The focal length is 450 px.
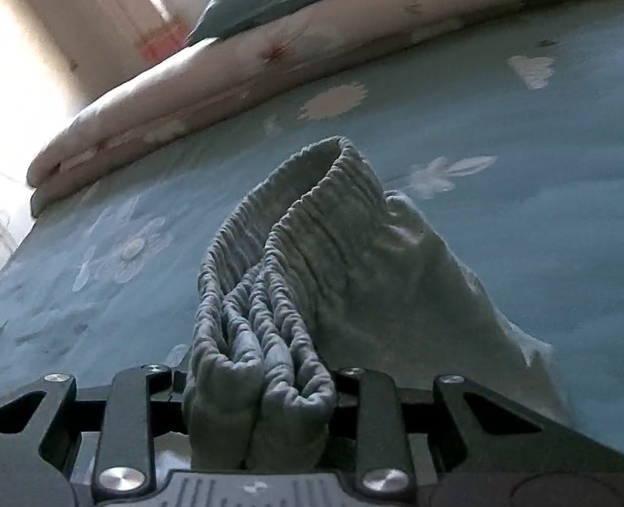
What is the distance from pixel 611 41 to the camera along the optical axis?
0.549 metres

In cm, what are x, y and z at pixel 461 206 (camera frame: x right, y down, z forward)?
(16.2, -5.0, 46.4)

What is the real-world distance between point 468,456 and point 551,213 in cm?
39.9

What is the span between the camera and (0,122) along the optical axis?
5.539 ft

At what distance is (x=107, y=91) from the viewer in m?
2.365

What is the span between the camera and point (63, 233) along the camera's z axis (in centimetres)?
101.4

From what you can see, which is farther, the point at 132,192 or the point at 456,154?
the point at 132,192

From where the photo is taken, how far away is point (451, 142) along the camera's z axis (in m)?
0.556

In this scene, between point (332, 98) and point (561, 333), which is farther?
point (332, 98)

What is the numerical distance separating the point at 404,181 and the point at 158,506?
1.721ft

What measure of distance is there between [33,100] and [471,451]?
248.0 centimetres

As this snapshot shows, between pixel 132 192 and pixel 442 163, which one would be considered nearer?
pixel 442 163

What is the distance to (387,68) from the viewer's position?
2.731ft

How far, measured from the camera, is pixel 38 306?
0.766 meters

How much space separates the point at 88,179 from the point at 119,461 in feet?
4.367

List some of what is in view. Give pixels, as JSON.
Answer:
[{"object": "bunched waistband", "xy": [270, 289]}]

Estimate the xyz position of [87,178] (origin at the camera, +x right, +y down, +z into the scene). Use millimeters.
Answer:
(-661, -224, 1202)

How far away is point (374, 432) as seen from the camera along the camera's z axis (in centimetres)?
7.0
